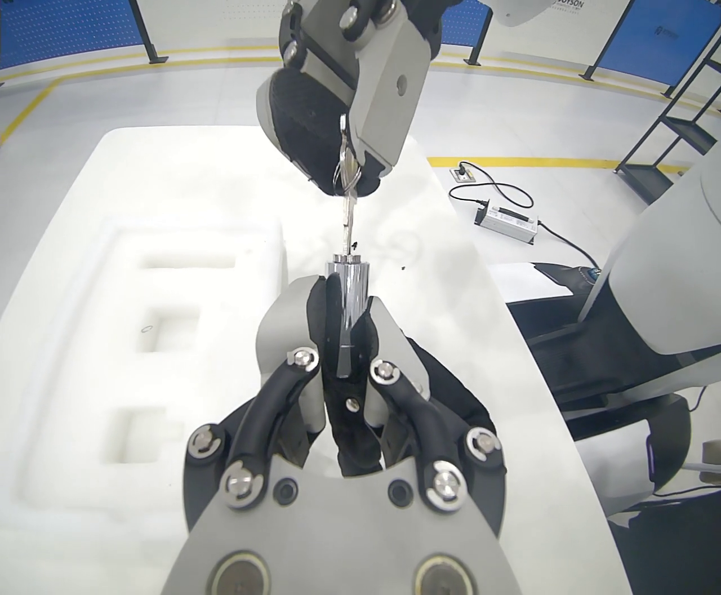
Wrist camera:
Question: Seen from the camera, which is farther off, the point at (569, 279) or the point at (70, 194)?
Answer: The point at (569, 279)

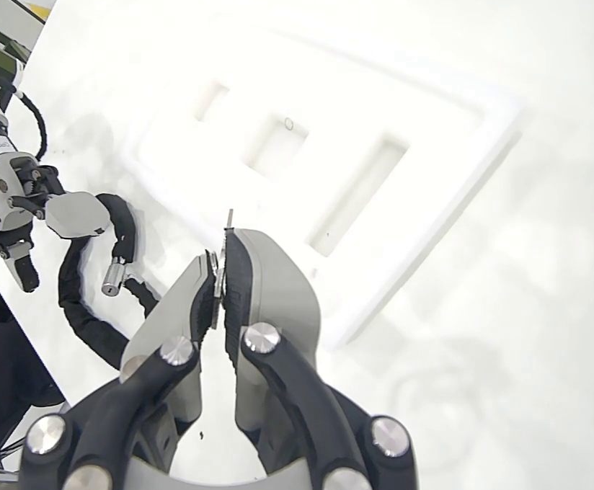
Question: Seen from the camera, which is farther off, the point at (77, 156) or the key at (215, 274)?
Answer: The point at (77, 156)

